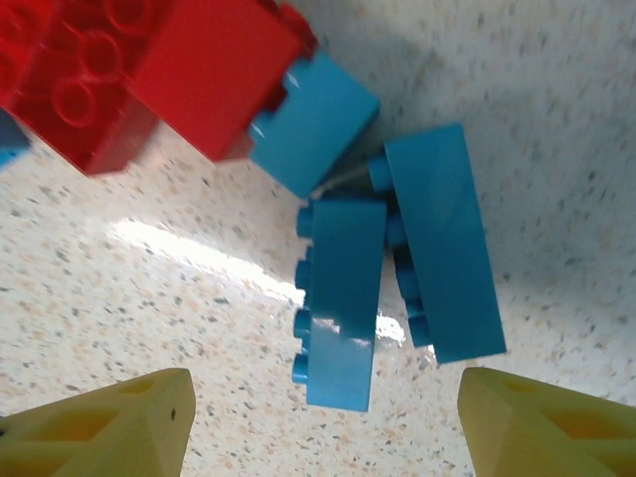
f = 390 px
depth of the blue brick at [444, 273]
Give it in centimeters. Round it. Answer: 10
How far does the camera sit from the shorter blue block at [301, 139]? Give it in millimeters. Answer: 100
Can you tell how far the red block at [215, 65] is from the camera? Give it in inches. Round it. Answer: 4
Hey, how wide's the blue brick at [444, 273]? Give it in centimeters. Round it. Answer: 2
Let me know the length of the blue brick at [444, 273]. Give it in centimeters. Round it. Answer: 6
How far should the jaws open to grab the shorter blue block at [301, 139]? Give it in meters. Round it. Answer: 0.02
